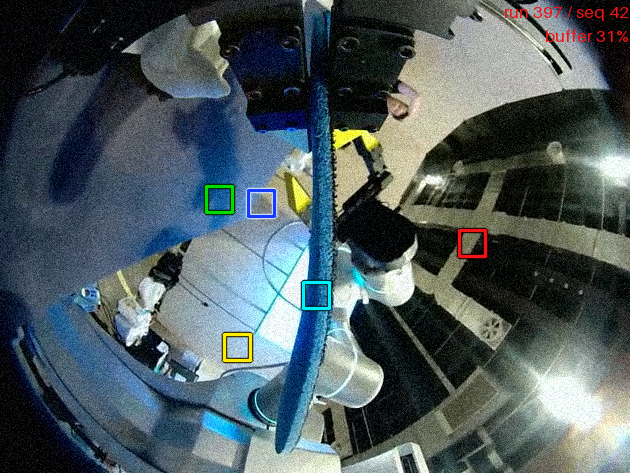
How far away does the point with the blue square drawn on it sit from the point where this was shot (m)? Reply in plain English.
Depth: 2.17 m.
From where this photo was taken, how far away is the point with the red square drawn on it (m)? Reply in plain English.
The camera is 4.04 m from the point with the red square drawn on it.
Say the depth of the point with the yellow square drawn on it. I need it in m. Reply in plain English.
2.14 m from the camera.
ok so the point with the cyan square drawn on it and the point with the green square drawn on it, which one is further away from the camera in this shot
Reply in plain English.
That would be the point with the green square drawn on it.
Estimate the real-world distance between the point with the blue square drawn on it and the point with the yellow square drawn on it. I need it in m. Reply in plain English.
Close to 1.76 m.
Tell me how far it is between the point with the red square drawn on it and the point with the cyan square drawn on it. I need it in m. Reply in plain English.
approx 5.51 m
